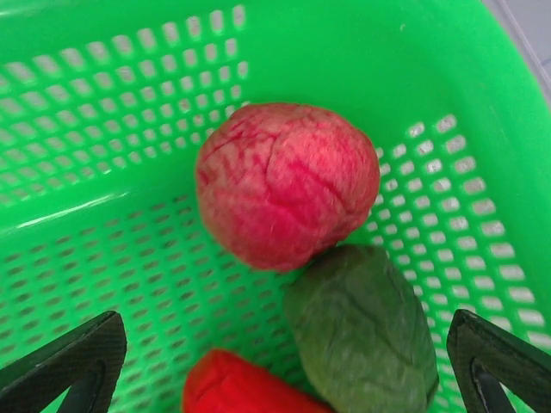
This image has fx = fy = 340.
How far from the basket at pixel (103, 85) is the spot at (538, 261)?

Approximately 5.7 in.

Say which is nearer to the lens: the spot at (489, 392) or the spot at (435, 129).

The spot at (489, 392).

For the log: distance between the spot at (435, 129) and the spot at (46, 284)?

Approximately 7.1 in.

